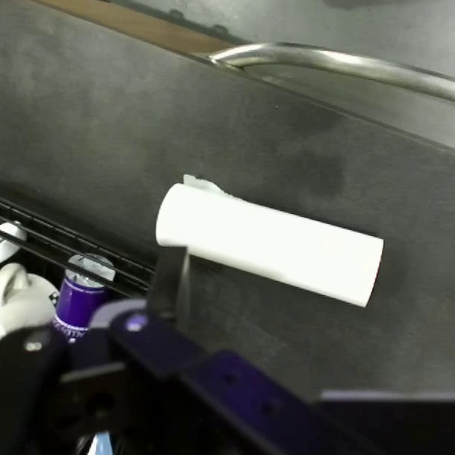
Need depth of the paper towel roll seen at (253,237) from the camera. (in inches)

about 20.1 inches

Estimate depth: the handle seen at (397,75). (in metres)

about 0.565 metres

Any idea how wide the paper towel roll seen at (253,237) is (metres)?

about 0.064 metres

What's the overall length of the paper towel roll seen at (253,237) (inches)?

about 8.1 inches

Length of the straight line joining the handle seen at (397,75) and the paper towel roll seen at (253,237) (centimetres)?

about 23.2 centimetres

